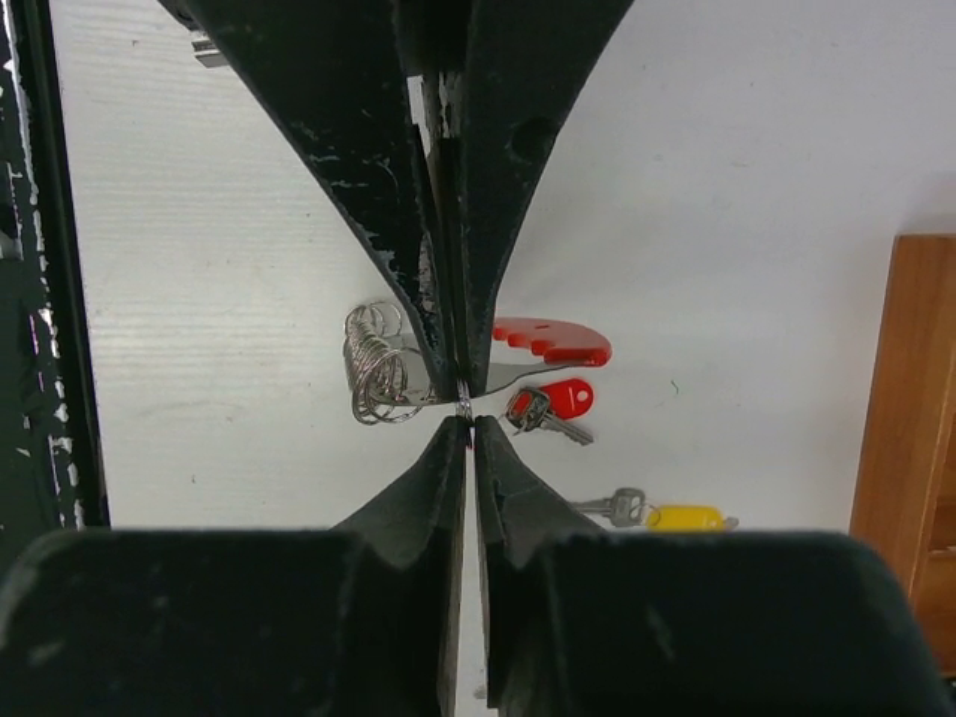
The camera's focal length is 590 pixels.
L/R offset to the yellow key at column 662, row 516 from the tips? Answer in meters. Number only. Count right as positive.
0.111
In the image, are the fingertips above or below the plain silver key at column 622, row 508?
above
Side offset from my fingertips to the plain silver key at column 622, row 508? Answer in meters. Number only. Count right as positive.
0.087
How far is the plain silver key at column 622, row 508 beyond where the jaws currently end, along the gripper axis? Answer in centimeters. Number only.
6.6
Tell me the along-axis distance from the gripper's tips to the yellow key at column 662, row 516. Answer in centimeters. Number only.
6.4
